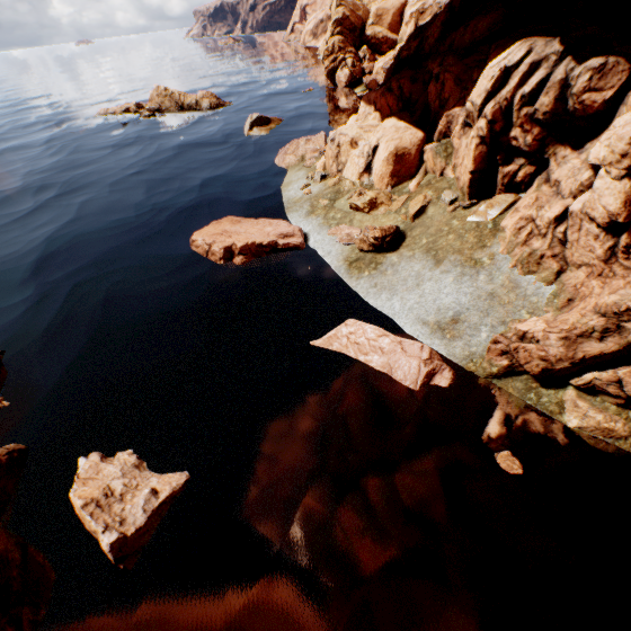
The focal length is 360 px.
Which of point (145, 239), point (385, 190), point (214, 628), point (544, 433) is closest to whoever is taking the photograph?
point (214, 628)

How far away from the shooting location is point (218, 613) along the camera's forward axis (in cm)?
638

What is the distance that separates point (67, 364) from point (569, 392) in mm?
14390

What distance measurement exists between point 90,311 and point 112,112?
139ft

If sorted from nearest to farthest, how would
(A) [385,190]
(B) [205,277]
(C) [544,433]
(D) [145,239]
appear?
(C) [544,433] < (B) [205,277] < (A) [385,190] < (D) [145,239]

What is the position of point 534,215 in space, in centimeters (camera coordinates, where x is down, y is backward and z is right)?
(-286, -1054, 629)

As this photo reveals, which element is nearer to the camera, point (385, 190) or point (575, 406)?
point (575, 406)

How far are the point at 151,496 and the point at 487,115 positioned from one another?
13483 mm

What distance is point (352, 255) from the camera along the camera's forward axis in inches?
567

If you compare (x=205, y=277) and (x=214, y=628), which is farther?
(x=205, y=277)

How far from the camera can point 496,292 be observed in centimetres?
1064

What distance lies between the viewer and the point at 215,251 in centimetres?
1527

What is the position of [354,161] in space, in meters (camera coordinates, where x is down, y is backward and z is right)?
(-7.49, -17.66, 1.87)

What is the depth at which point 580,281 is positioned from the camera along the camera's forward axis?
9.22m

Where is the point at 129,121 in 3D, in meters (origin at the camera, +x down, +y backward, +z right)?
(-21.74, -39.98, -20.94)

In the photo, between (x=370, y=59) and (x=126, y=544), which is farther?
(x=370, y=59)

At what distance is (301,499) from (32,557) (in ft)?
18.5

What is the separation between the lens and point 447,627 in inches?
238

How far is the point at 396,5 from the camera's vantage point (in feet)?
135

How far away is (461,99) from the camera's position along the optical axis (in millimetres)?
13109

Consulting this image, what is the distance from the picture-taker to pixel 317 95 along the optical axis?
41.6 m

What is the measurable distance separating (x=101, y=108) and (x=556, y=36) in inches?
1997

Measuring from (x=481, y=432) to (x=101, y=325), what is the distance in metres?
12.7
